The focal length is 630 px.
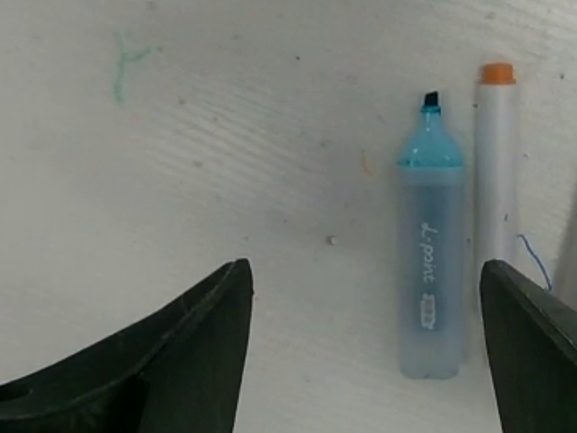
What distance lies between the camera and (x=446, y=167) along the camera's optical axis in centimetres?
20.7

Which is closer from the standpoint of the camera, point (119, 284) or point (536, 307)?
point (536, 307)

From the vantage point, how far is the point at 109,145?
0.250 meters

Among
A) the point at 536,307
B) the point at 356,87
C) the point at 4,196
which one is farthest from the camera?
the point at 4,196

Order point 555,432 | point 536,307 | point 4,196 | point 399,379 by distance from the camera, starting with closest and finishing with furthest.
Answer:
point 555,432 < point 536,307 < point 399,379 < point 4,196

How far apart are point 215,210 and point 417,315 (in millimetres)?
85

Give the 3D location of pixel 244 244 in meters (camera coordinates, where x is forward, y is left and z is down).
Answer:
(0.246, 0.016, 0.010)

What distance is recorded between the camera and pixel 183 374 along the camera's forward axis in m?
0.101

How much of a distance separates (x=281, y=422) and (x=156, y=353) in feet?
0.571

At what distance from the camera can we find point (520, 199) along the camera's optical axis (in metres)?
0.216

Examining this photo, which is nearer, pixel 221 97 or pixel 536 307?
pixel 536 307

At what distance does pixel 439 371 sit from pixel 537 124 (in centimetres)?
9.4

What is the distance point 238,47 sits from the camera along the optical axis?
0.228 meters

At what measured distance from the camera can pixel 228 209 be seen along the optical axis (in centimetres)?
24.4

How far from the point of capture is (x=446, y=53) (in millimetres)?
211

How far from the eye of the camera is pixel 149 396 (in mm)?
86

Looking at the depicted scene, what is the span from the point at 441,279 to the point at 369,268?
30 millimetres

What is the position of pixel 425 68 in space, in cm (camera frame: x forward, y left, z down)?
(21.4, -4.8, -5.2)

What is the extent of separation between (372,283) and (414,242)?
28mm

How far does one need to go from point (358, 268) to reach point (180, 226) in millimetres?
70

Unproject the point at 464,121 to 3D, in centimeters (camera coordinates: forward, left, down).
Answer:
(21.4, -6.2, -3.3)

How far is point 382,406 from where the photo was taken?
248 millimetres

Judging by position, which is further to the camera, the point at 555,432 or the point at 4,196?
the point at 4,196
